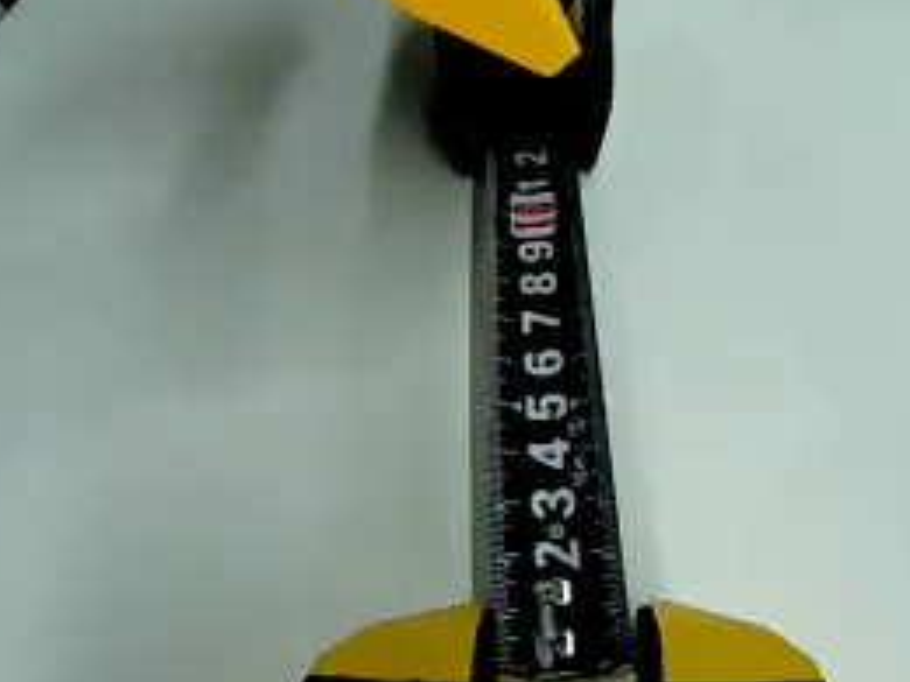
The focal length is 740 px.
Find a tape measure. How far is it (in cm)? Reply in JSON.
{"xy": [554, 589], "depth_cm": 11.3}
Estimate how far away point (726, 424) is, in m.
0.15
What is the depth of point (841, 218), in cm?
19.2
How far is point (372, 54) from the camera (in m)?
0.24
